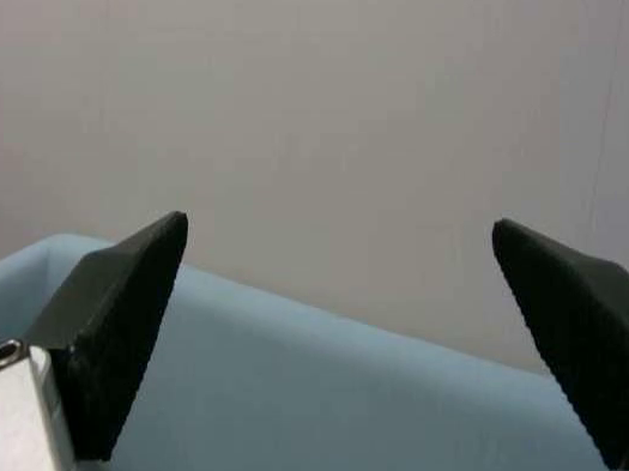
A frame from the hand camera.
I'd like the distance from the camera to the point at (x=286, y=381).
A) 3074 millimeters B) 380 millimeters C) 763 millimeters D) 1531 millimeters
C
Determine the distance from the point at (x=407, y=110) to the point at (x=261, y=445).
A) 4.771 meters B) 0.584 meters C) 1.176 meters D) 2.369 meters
B
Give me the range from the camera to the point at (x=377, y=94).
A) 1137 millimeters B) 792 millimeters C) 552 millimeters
B
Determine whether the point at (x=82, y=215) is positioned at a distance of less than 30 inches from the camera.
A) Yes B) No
B
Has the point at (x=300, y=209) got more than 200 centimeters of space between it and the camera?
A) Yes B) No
B
